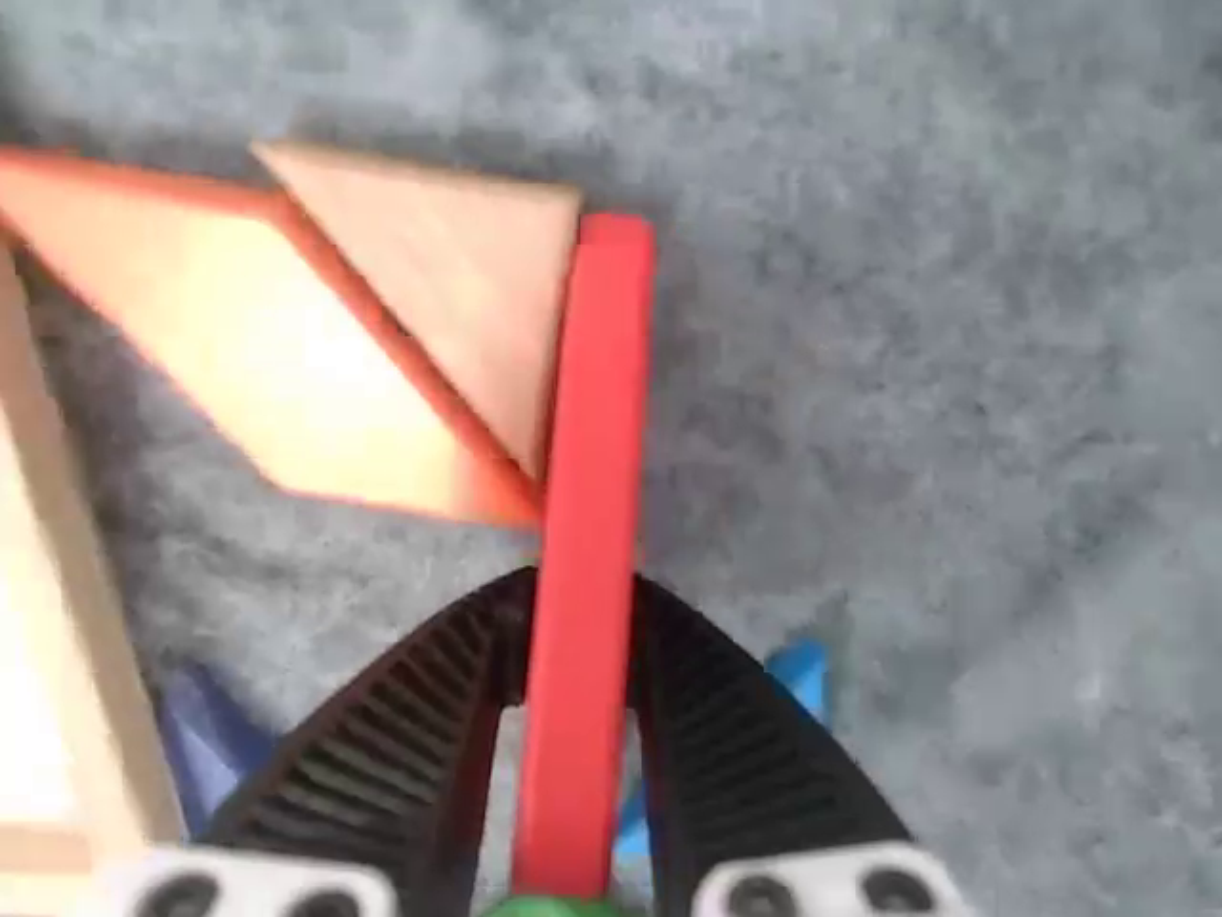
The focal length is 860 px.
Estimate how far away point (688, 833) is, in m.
0.081
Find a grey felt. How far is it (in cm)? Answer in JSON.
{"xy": [936, 411], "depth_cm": 11.1}
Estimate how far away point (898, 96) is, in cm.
9.5
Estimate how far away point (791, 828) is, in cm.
8.1
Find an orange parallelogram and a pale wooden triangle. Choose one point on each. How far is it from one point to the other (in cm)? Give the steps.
Orange parallelogram: at (218, 277), depth ≈ 9.8 cm
Pale wooden triangle: at (461, 253), depth ≈ 9.5 cm
Offset in the image plane ≈ 2.8 cm
Depth offset = 9.8 − 9.5 = 0.3 cm
Total distance = √(offset in the image plane² + depth offset²) = √(2.8² + 0.3²) = 2.8 cm
